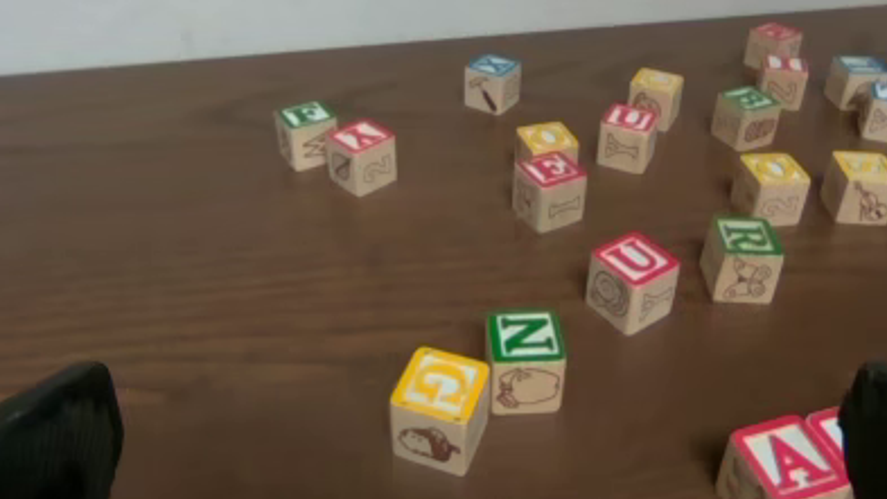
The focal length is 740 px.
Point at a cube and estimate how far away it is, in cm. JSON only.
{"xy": [436, 400], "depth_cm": 26.6}
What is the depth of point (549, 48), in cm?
62.1
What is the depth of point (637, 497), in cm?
26.7
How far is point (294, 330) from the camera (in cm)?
33.6
